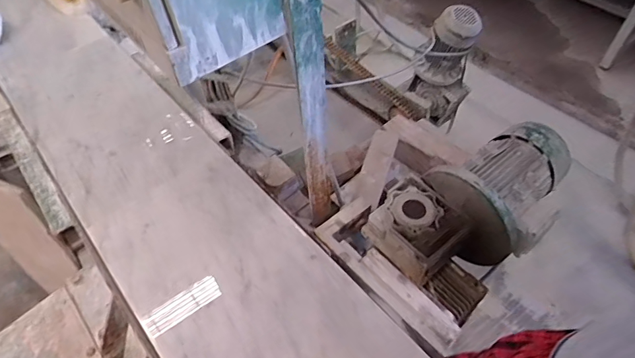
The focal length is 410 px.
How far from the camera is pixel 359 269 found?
753 millimetres

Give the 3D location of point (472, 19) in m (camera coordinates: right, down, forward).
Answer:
(0.553, -0.568, 1.468)

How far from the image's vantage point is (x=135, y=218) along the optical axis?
795 millimetres

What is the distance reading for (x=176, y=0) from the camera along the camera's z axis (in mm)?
393

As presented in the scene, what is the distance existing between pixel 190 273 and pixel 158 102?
0.479 meters

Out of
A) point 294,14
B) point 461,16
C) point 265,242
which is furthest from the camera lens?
point 461,16

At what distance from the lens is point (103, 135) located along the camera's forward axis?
93.1cm

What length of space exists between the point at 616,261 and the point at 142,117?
163.7 cm

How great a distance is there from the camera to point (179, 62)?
44.1 cm

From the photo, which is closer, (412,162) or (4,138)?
(4,138)

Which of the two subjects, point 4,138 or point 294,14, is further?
point 4,138

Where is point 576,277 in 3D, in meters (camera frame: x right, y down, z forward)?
(0.912, 0.347, 1.452)

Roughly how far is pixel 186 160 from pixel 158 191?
93mm

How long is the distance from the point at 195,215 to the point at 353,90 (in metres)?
1.591

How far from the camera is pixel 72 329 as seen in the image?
3.443 feet

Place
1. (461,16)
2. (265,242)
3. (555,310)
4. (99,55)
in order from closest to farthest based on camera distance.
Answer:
(265,242)
(99,55)
(555,310)
(461,16)

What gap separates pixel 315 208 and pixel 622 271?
4.137 ft

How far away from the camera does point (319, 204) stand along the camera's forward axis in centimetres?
83.6

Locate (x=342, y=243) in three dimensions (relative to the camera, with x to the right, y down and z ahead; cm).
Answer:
(4.8, 12.5, 80.0)

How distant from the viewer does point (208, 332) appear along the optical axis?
0.652m

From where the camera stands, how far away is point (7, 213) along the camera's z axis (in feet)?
3.737

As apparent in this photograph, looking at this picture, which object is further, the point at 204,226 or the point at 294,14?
the point at 204,226

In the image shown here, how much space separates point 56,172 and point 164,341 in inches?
18.68
